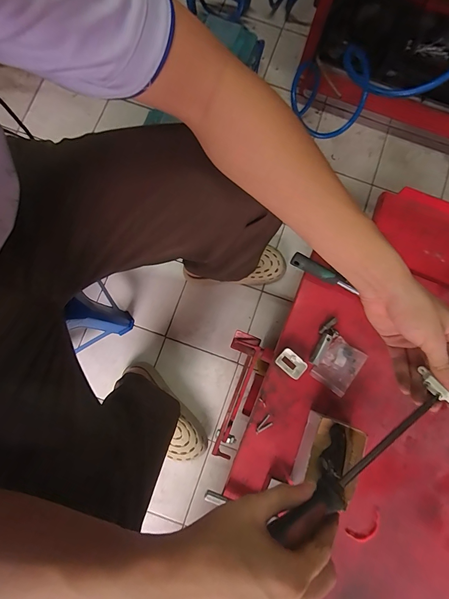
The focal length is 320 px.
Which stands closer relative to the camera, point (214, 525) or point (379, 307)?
point (214, 525)

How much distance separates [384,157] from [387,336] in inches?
30.12

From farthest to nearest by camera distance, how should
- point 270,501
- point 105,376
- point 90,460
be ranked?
1. point 105,376
2. point 90,460
3. point 270,501

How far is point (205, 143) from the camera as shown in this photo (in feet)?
1.020

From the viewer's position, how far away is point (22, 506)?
0.289 metres

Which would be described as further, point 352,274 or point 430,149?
point 430,149

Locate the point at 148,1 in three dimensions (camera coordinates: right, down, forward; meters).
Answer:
(-0.051, -0.200, 0.215)

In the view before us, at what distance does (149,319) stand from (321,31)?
0.867 metres

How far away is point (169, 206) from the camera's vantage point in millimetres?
365

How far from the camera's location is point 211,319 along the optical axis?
83.6 cm

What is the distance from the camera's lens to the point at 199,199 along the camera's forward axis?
13.88 inches

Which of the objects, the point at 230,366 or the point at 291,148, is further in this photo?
the point at 230,366

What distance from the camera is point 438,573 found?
0.579 m

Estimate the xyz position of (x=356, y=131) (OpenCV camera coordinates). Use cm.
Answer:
(38.8, -49.5, 94.2)

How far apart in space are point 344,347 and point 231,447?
0.377 metres

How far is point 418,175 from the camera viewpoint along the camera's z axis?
924mm

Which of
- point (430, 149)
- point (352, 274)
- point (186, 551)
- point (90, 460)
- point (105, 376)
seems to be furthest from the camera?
point (430, 149)

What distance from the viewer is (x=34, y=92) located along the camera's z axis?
89.0 centimetres

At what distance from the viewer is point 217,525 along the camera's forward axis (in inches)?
9.97

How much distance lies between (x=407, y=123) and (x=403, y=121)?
0.012 metres

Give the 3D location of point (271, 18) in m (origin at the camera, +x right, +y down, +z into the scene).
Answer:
(0.143, -0.850, 0.971)

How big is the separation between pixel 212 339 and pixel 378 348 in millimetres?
386
